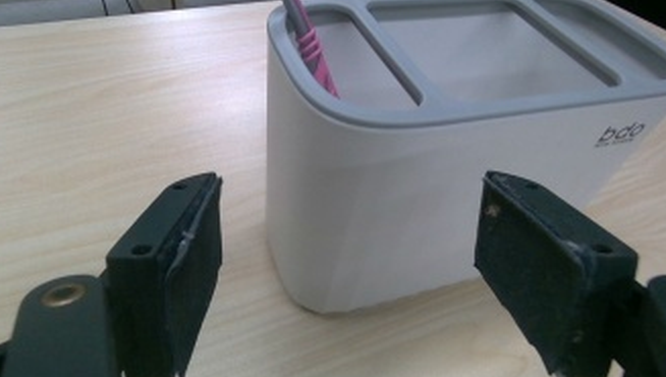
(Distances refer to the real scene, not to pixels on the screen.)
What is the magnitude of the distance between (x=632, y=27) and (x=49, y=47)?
14.03 inches

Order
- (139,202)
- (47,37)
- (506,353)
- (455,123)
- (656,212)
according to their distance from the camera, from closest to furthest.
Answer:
(455,123)
(506,353)
(139,202)
(656,212)
(47,37)

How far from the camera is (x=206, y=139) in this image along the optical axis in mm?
267

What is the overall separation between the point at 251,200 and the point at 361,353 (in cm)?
9.7

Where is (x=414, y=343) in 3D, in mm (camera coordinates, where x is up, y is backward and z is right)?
(-68, -198, 35)

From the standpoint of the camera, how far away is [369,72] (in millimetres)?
179

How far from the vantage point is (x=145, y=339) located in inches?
2.74

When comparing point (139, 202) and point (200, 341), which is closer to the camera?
point (200, 341)

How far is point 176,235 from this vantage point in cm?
7.6

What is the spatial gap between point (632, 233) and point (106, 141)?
0.31 m

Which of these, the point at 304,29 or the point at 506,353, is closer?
the point at 304,29

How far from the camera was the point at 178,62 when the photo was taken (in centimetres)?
32.1

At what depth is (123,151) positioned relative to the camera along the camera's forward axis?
249mm

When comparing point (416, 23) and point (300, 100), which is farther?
point (416, 23)

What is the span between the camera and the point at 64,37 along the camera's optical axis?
1.055 ft

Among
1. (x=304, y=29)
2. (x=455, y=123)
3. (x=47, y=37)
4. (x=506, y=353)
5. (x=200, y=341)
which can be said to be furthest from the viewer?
(x=47, y=37)

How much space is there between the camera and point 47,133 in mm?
250

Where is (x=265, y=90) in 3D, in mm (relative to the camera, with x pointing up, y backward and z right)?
(70, -311, -48)

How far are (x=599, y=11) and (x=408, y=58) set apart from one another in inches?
4.27

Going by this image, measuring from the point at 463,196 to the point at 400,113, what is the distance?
0.170 ft

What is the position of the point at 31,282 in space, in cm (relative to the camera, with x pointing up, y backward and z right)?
(-4.1, -18.6, -13.2)

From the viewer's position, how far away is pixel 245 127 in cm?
28.0

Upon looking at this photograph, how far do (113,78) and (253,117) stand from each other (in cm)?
10.4
